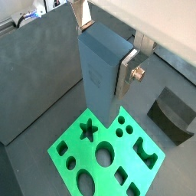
the surface at (77,71) distance to camera: 471 mm
measured depth of the green board near (69,145): 328 mm
the surface at (22,138) camera range: 384 mm
the surface at (141,112) depth: 433 mm
front-most of the surface at (116,69), the surface at (86,118): the surface at (116,69)
the surface at (178,104) z distance from camera: 412 mm
the surface at (30,138) depth (from camera): 384 mm
